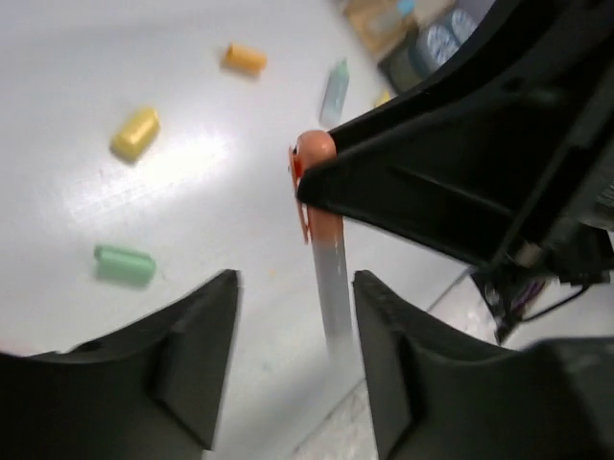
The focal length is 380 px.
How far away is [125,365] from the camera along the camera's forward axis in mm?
63

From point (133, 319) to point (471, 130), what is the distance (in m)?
0.267

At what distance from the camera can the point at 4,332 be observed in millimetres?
245

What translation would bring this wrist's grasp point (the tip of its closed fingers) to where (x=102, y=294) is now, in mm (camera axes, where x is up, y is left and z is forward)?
(-28, 150, 129)

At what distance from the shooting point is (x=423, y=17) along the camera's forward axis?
0.513 m

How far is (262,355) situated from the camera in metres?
0.332

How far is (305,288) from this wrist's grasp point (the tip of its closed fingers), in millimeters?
225

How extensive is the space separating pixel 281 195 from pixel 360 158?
253 millimetres

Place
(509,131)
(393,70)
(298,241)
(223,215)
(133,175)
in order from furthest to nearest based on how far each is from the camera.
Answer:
1. (393,70)
2. (298,241)
3. (223,215)
4. (133,175)
5. (509,131)

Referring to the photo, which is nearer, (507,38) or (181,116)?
(507,38)

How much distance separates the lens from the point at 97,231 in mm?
288

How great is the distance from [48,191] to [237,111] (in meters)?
0.185

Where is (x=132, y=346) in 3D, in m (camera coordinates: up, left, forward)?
(-0.022, 0.035, 0.074)

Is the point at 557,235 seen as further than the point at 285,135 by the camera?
No

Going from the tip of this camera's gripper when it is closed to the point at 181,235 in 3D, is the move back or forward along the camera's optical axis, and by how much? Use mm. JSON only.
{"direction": "forward", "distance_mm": 172}

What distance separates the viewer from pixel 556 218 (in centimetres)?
13.4

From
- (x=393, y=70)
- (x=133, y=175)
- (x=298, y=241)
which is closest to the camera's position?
(x=133, y=175)

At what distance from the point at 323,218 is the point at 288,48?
1.184 feet

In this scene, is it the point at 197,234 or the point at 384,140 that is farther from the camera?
the point at 197,234

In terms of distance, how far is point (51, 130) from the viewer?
287 millimetres

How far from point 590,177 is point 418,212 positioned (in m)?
0.057

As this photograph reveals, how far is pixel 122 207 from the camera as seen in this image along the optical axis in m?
0.301

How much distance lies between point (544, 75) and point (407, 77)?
16.20 inches

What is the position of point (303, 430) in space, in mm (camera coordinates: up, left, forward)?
(-176, 5, 335)

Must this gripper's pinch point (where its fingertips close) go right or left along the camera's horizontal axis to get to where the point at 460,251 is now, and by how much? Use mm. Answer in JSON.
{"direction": "right", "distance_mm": 64}

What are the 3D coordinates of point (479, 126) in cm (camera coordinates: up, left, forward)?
(3.8, -5.9, 13.0)

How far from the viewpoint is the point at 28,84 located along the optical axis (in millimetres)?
287
